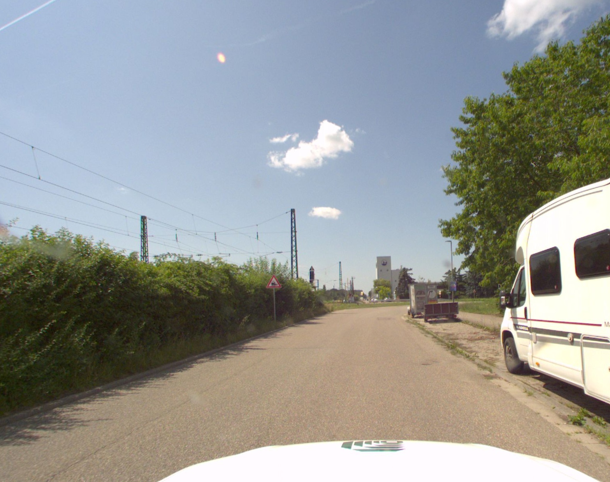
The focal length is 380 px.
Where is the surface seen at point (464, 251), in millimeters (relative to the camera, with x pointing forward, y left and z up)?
(11780, -5257, -322)

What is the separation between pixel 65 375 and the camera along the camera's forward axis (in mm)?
6763

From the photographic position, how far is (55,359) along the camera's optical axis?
664cm

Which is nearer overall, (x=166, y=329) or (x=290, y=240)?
(x=166, y=329)

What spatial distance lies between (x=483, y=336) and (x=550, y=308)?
806 cm

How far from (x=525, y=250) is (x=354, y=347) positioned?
6613 mm

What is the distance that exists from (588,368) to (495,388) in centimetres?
189

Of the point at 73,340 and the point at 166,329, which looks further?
the point at 166,329

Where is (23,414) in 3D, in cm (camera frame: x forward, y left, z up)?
(537, 364, -228)

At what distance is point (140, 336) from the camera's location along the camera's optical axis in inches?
385

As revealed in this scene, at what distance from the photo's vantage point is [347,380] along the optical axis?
21.6 feet

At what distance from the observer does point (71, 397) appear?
6209 mm

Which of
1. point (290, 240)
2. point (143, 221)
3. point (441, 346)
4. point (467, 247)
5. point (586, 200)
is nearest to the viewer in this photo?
point (586, 200)

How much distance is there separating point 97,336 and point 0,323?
82.8 inches

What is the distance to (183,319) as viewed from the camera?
1150 cm

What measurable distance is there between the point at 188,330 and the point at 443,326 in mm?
11369

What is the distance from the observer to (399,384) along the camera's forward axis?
6.07 m

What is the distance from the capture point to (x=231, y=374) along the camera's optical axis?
25.2 ft

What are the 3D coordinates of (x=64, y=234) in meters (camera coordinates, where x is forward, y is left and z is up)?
(9.19, 5.03, 0.04)

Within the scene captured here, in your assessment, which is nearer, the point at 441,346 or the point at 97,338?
the point at 97,338

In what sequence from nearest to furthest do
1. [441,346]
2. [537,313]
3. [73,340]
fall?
[537,313] → [73,340] → [441,346]

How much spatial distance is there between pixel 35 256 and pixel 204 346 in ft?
16.2

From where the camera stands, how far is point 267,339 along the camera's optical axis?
570 inches
